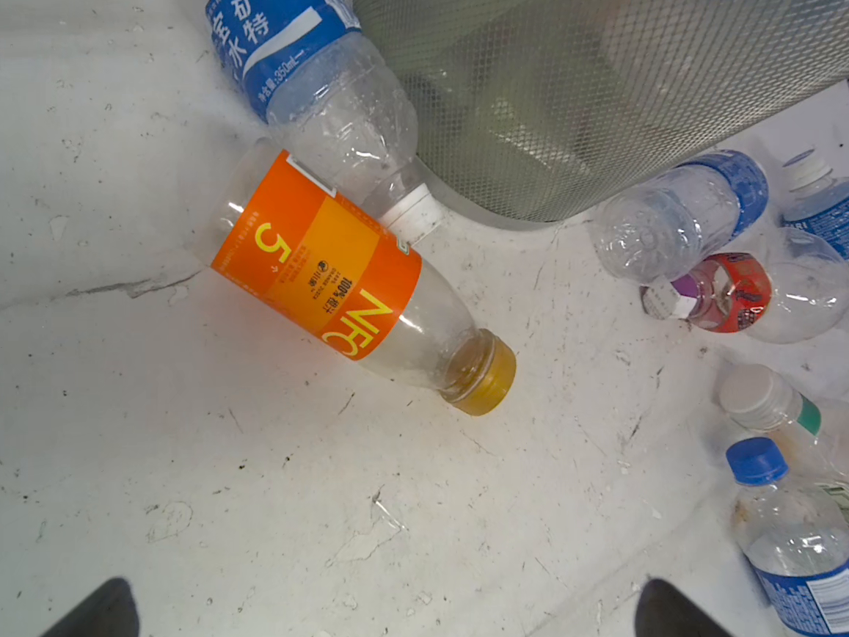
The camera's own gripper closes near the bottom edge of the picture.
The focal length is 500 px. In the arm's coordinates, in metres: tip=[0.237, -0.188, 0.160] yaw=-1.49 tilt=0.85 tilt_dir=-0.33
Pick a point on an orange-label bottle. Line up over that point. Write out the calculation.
Orange-label bottle: pixel (308, 253)
Going straight down, the gripper lands at: (248, 542)
Offset right in the picture ≈ 0.003 m
Offset up in the picture ≈ 0.105 m
Picture right, in the arm's axes = (cos(yaw), sin(yaw)) = (cos(-1.49), sin(-1.49)) = (0.081, -0.997)
Picture up, in the arm's axes = (-sin(yaw), cos(yaw)) = (0.997, 0.081)
Move = offset right × picture right + offset up × picture up = 0.003 × (0.081, -0.997) + 0.105 × (0.997, 0.081) = (0.105, 0.006) m
New position = tip + move = (0.237, -0.188) + (0.105, 0.006) = (0.342, -0.182) m
Length of the move = √(0.105² + 0.006²) = 0.105 m
Already lined up (within 0.02 m)? 0.105 ≥ 0.02, so no
